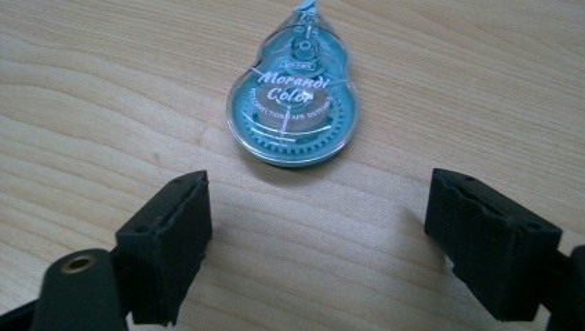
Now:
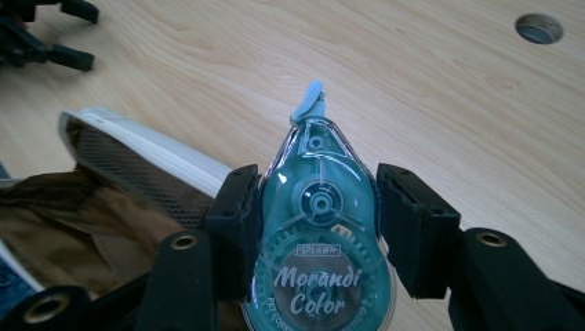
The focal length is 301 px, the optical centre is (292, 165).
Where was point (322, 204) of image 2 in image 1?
moved
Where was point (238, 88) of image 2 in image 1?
out of view
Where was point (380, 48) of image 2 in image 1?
out of view
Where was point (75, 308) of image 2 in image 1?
on the gripper
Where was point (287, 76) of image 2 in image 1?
out of view
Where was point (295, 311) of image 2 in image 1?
moved
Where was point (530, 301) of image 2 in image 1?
on the gripper
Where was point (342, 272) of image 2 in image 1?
moved
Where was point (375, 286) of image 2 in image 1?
moved
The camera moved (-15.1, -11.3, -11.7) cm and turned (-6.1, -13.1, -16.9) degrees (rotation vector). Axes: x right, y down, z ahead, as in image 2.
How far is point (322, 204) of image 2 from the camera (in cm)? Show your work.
Same point in image 1: it moved, so can't triangulate
Depth ≈ 8.9 cm
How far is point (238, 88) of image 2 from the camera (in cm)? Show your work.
Same point in image 1: out of view, so can't triangulate
Depth ≈ 33.6 cm
